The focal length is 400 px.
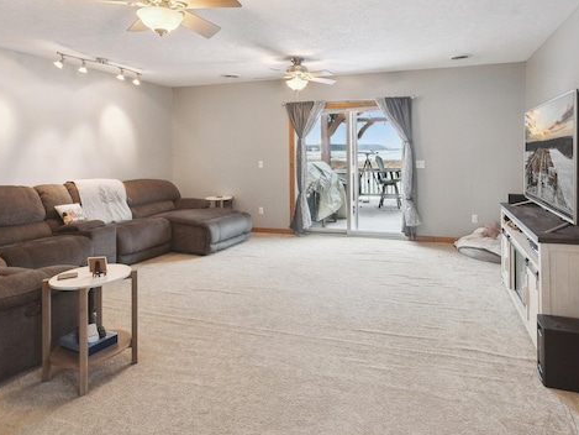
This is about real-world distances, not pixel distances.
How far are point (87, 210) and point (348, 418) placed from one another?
4.51 metres

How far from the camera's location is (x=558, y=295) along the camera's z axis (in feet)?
7.30

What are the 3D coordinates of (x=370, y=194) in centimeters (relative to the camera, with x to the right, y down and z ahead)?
(179, -50, 853)

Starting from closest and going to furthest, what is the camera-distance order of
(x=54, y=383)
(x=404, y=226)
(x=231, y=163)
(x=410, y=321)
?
(x=54, y=383), (x=410, y=321), (x=404, y=226), (x=231, y=163)

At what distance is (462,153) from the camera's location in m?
5.65

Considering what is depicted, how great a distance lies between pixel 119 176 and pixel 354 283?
14.0ft

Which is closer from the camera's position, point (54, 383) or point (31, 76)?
point (54, 383)

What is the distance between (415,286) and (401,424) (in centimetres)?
215

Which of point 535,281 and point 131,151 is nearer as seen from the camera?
point 535,281

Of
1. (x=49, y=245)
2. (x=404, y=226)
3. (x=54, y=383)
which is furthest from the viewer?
(x=404, y=226)

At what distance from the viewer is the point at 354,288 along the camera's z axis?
12.6 ft

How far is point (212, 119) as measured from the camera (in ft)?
23.5

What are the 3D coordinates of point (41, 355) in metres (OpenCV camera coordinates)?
(-1.48, 0.83, 2.52)

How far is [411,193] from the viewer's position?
5866 mm

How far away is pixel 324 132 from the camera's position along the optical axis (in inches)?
271

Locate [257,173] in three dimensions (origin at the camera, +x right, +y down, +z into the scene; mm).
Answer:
(-538, -762, 6937)

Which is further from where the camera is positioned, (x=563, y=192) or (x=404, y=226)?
(x=404, y=226)

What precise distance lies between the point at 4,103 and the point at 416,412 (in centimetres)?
536

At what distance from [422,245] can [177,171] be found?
4596 millimetres

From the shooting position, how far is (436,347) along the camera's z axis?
2.57 m

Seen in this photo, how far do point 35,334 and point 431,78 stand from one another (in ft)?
18.4

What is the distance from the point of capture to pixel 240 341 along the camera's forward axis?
2.78 metres

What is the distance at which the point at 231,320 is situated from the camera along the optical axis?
315 centimetres
